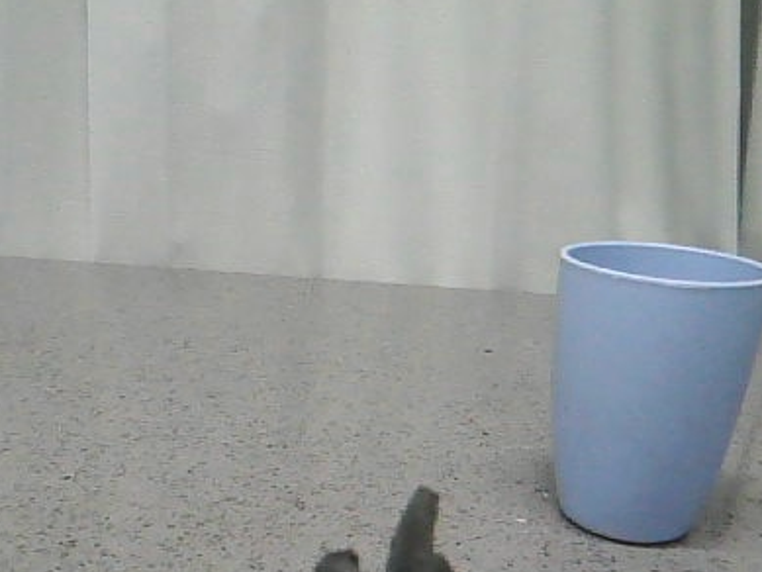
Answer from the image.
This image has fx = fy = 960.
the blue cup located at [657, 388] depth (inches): 13.4
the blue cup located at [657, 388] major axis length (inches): 4.9
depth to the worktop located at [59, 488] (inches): 15.1
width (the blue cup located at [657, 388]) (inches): 2.7
